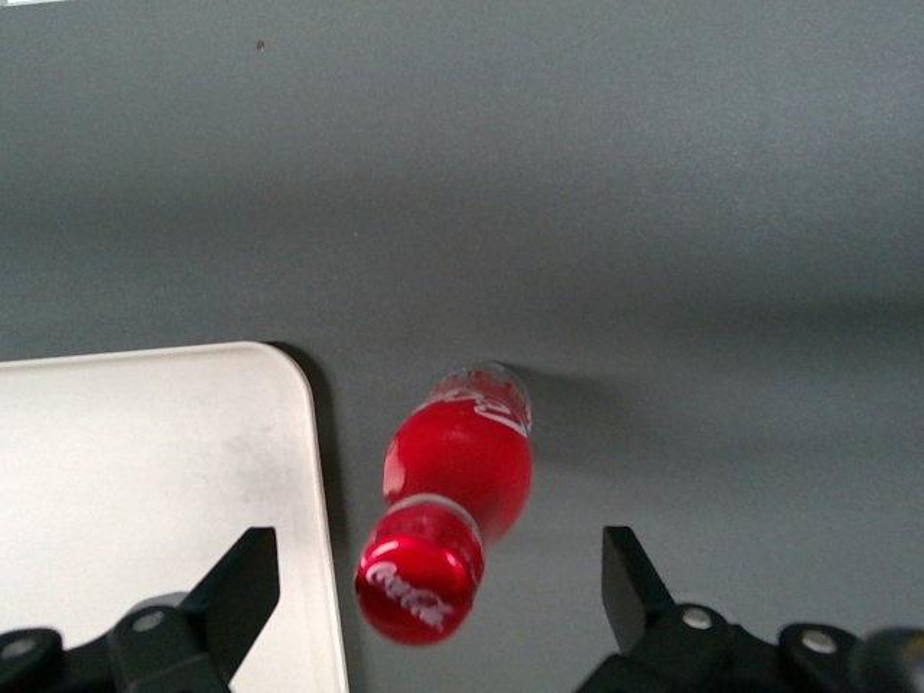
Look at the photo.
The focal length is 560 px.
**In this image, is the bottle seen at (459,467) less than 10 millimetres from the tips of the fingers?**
nope

